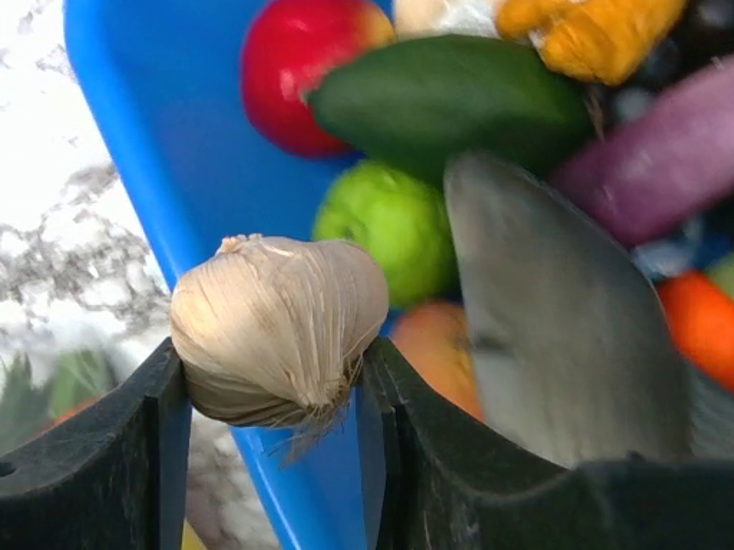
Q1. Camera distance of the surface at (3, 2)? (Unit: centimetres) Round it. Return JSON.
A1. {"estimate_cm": 41}

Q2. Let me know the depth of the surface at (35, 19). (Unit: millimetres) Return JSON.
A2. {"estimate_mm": 397}

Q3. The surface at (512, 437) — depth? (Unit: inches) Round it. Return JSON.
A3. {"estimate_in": 8}

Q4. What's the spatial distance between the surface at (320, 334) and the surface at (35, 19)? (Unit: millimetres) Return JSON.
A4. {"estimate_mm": 392}

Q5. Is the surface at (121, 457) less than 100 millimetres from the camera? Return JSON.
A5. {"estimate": true}

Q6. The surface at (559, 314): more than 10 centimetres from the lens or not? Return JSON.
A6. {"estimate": true}

